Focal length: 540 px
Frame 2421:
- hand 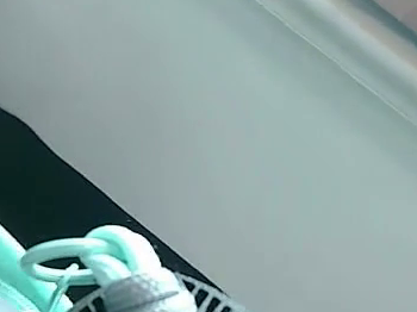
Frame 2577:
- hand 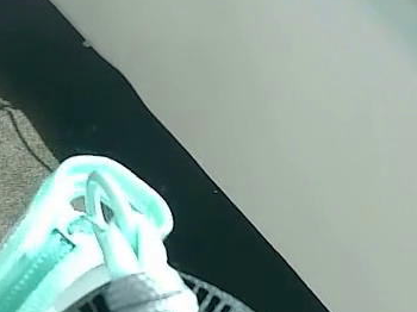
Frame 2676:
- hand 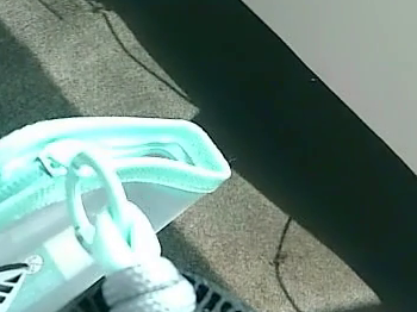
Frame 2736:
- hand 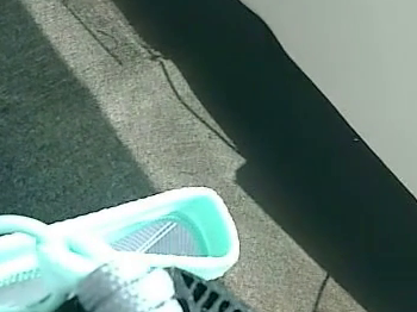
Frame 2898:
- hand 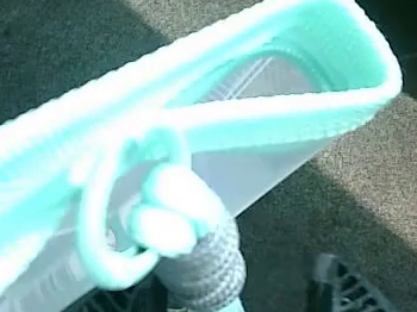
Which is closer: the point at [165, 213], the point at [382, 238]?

The point at [165, 213]

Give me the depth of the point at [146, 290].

0.119m

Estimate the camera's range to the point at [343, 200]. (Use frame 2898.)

0.308m

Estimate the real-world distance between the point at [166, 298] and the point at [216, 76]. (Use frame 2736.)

0.360m

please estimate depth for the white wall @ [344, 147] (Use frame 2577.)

0.369m

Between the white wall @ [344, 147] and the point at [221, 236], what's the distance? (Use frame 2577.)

0.132m

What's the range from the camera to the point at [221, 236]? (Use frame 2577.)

0.441m

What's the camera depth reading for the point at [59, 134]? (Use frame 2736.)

0.387m

